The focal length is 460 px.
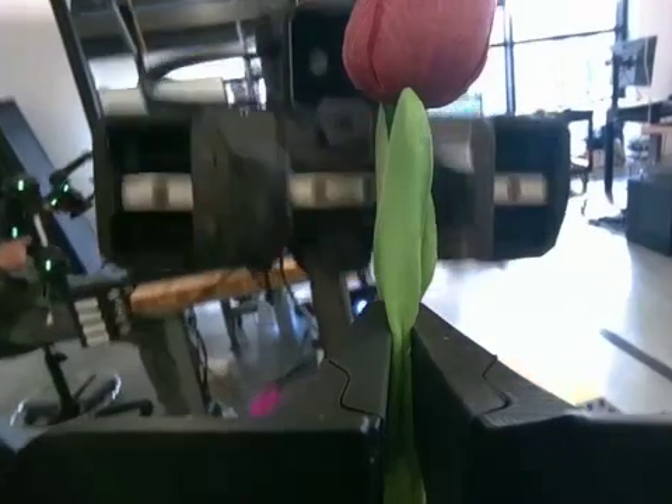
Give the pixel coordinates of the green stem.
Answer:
(399, 367)

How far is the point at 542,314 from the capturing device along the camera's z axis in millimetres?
2532

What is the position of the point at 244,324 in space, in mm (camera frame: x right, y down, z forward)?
(-523, 413, 2662)

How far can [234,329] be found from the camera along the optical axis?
259.6cm

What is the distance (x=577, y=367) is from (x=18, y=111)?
418.8 centimetres

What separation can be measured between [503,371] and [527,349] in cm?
240.5

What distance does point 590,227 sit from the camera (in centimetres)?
362.4

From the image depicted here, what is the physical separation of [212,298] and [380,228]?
57.52 inches

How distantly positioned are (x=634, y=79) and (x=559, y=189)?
3.966 m

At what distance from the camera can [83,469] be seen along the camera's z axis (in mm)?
36

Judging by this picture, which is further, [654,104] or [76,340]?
[654,104]

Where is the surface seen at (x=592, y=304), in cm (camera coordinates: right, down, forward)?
(146.7, 29.9, 252.6)

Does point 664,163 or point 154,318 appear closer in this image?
point 154,318

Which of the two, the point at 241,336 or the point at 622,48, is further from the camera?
the point at 622,48

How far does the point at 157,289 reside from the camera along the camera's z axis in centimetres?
149.7

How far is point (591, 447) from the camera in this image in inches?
1.35

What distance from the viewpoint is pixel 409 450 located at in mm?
90

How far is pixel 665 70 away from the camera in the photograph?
3.391 m

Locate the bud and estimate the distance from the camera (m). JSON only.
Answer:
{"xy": [420, 41], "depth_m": 0.126}
